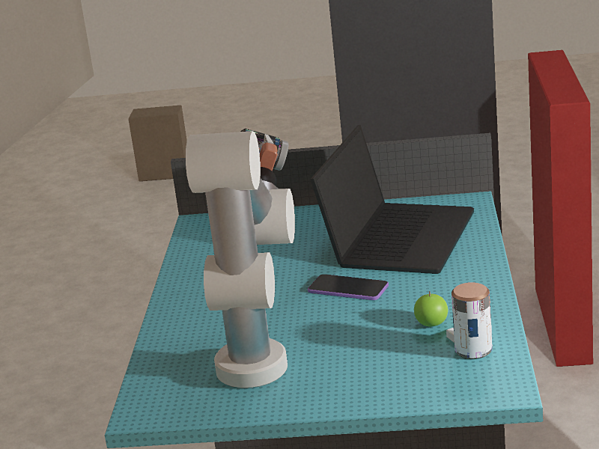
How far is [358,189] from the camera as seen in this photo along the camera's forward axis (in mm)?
2730

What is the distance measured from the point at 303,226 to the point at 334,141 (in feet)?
10.665

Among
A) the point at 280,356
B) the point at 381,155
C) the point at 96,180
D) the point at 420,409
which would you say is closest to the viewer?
the point at 420,409

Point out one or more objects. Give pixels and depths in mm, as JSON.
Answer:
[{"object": "laptop", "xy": [379, 222], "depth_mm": 2757}, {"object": "can", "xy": [472, 320], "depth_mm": 2175}]

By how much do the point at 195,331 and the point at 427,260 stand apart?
1.641 ft

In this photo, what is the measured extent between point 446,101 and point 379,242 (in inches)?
62.17

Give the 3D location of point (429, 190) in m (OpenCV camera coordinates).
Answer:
(0.306, -0.080, 2.956)

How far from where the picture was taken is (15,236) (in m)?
5.375

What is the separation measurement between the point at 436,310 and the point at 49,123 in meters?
4.768

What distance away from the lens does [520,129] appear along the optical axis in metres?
5.910

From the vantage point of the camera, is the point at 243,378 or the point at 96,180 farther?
the point at 96,180

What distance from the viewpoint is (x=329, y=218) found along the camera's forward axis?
2.570 metres

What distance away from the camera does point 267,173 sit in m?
2.314

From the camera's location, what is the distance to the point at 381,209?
9.260 ft

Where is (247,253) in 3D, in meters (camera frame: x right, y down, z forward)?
(-0.088, 0.049, 2.129)

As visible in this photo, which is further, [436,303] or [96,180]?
[96,180]

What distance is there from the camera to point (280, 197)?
7.167 ft

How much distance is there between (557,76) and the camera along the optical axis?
12.557 ft
